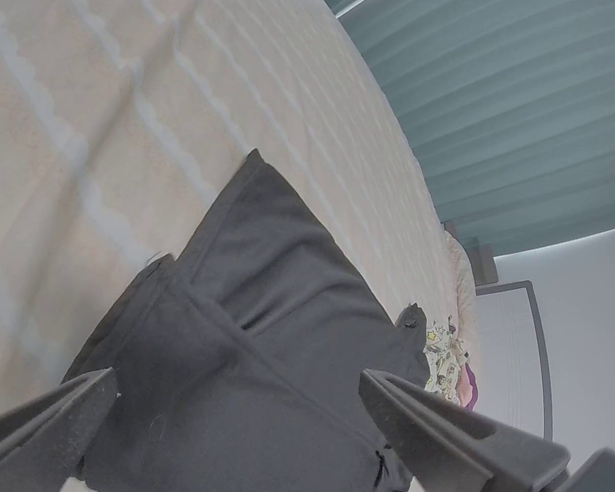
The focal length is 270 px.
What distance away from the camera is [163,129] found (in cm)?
16.9

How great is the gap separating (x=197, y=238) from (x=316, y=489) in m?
0.272

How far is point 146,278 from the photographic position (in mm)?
137

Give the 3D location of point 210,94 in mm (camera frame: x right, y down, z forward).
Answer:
(-85, -144, 219)

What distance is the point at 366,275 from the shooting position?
0.411 metres

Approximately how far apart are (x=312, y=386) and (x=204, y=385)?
0.128m

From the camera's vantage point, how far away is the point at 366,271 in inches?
16.19

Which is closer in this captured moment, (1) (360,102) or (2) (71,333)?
(2) (71,333)

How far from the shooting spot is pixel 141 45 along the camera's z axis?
162 millimetres

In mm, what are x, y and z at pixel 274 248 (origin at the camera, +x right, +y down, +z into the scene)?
(-28, 2, 230)

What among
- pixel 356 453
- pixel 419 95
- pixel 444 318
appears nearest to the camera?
pixel 356 453

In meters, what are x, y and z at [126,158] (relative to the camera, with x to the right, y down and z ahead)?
(-0.114, -0.058, 0.140)

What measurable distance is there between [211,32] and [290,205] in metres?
0.224

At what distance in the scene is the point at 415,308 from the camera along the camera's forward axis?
1.847 ft

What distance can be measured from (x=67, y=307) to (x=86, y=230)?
0.145 feet

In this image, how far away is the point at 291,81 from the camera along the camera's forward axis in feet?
1.208

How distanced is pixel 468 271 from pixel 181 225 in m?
1.496

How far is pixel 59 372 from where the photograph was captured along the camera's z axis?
8.6cm

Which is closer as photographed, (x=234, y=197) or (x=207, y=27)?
(x=234, y=197)

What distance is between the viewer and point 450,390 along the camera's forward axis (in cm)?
59.7

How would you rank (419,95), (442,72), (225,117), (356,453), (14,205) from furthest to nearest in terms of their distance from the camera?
(419,95) → (442,72) → (356,453) → (225,117) → (14,205)

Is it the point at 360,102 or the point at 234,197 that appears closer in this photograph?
the point at 234,197

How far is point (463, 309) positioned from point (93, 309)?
133.4cm
